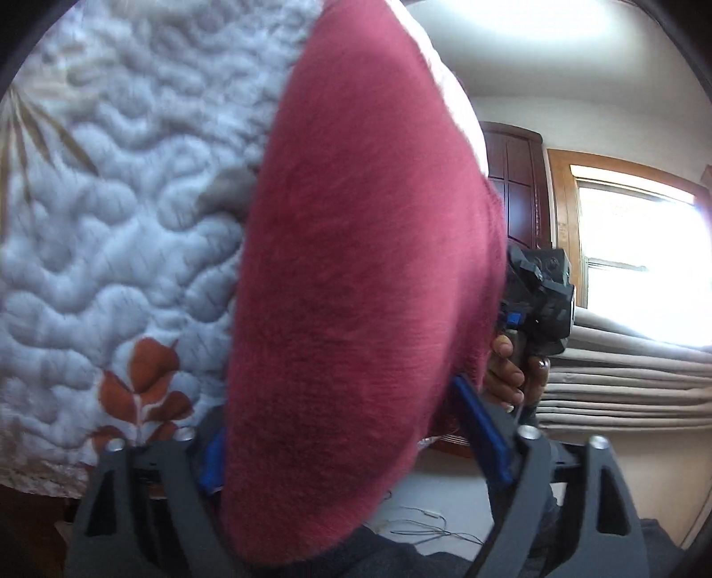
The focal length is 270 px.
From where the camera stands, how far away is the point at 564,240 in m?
1.065

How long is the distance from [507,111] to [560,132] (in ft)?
1.343

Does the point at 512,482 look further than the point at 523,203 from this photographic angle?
No

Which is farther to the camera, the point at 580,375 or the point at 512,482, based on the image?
the point at 580,375

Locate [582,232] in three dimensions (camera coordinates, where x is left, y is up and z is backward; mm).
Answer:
(-1170, 362, -1026)

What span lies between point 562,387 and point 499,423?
1131mm

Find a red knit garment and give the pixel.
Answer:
(356, 267)

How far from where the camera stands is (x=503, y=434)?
0.074m

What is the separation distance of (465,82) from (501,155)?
2.641 feet

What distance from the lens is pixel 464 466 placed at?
44.01 inches

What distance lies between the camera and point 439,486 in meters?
1.150

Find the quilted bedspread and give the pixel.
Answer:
(111, 222)

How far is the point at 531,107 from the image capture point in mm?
1241

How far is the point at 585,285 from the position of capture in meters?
1.006

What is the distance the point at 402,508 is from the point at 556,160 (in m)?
2.161

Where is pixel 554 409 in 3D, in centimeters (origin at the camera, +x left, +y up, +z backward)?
(-80.0, -42.9, -83.4)

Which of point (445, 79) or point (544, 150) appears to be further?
point (544, 150)

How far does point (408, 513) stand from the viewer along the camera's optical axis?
45.83 inches

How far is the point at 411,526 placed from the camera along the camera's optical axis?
3.693ft
